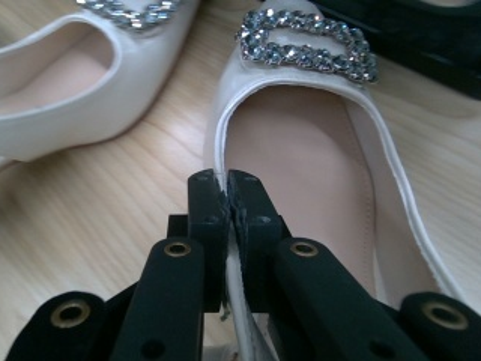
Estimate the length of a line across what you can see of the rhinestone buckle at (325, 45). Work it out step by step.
Real span ≈ 6.0 cm
Edges: (240, 29), (375, 55)
Span in pixels = √((375 − 240)² + (55 − 29)²) = 137 px
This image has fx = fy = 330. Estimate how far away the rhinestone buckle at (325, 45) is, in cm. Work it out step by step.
Depth = focal length × real span / span in pixels = 330 × 6.0 / 137 = 14.5 cm
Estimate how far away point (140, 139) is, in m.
0.189
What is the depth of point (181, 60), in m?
0.201
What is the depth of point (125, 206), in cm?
17.7
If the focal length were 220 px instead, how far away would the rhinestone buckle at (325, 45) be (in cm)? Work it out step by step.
Depth = focal length × real span / span in pixels = 220 × 6.0 / 137 = 9.6 cm
